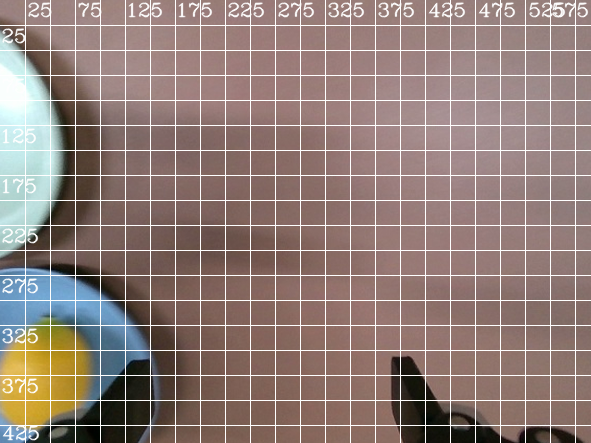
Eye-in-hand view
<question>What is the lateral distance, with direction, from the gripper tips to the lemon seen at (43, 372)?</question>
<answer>Left: 186 mm.</answer>
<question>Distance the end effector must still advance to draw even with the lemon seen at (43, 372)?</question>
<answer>Around 139 mm.</answer>
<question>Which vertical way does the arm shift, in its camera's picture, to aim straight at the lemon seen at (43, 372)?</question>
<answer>Down.</answer>
